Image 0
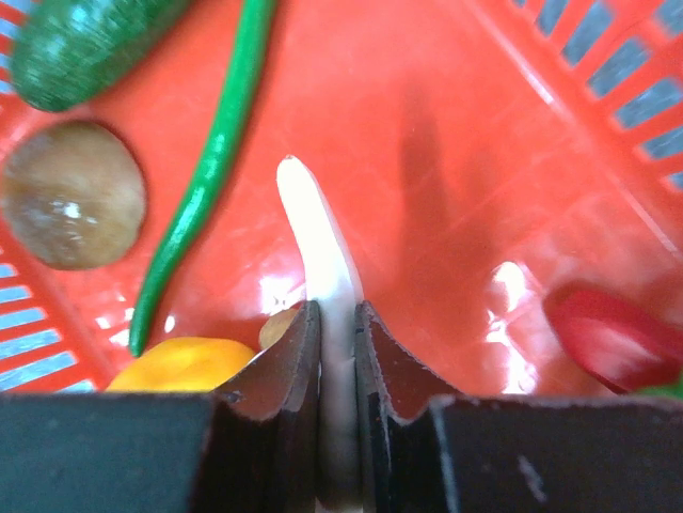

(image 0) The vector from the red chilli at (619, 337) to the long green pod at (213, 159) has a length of 17.8 cm.
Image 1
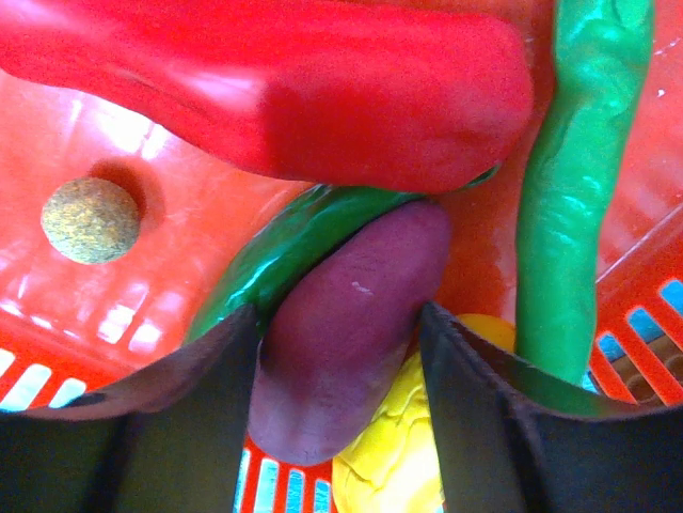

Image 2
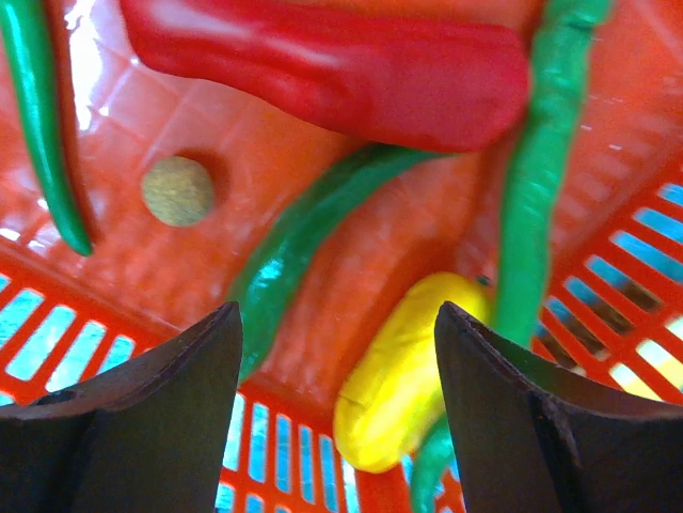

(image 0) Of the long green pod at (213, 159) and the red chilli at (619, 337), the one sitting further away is the long green pod.
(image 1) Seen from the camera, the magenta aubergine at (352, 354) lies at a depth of 13.0 cm.
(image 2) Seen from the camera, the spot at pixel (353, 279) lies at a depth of 23.3 cm.
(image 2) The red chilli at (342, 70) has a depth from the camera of 14.7 cm.
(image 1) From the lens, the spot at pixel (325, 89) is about 9.2 cm away.
